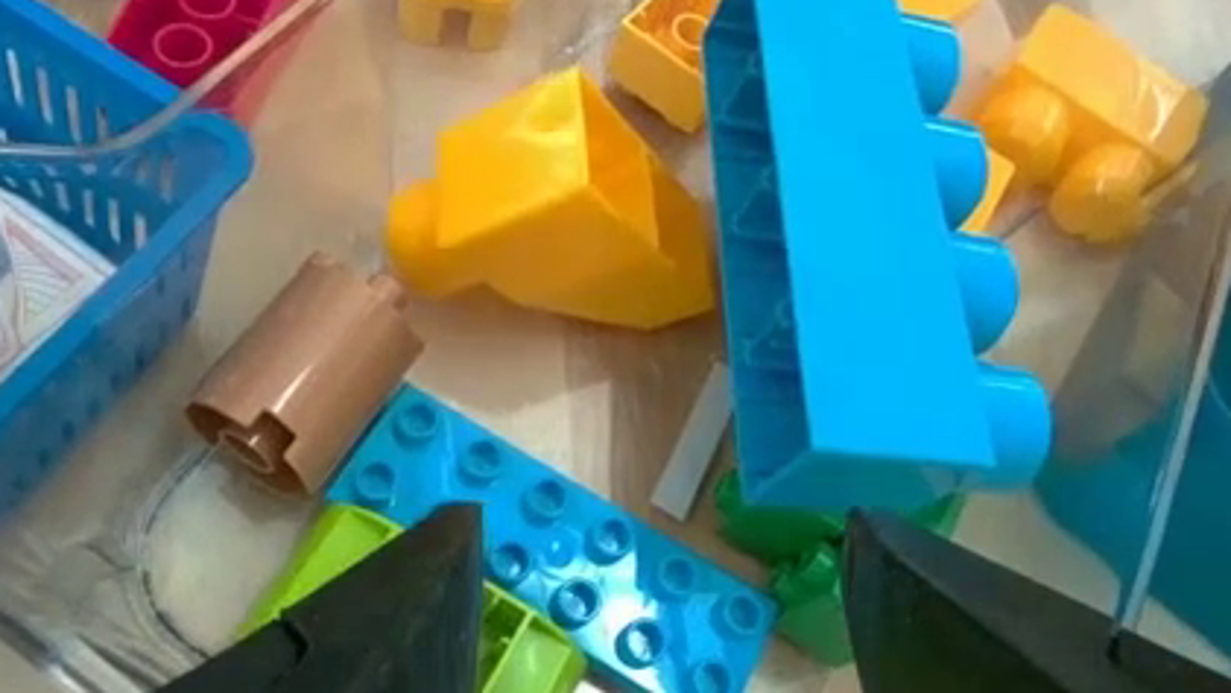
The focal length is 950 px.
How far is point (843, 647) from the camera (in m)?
0.208
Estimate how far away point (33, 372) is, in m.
0.149
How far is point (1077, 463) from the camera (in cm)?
24.2
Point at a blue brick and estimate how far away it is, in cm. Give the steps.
Location: (665, 621)
Opposite edges: (358, 445), (748, 676)
Size in the image = √((748 − 358)² + (676 − 445)²) = 453 px
True size ≈ 9.6 cm
Depth = focal length × true size / size in the image = 950 × 9.6 / 453 = 20.1 cm
